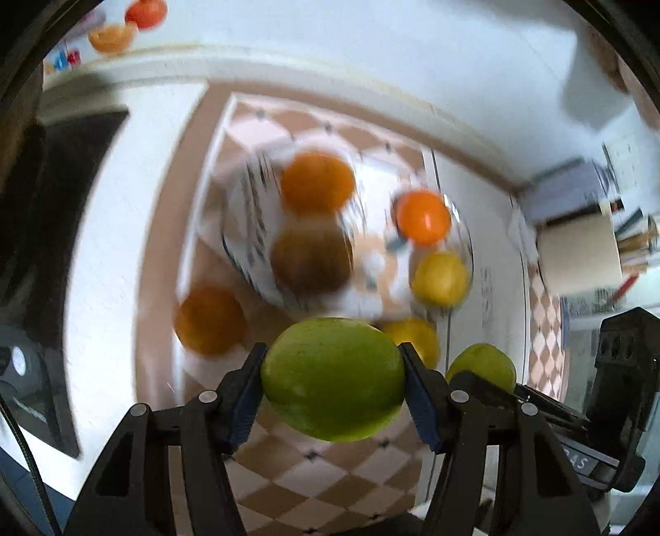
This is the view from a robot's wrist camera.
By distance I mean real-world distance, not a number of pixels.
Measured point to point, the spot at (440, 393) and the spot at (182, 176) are 0.266 metres apart.
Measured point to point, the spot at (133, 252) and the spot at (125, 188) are 0.073 metres apart.
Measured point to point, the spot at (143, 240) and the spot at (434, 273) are 0.274 metres apart.
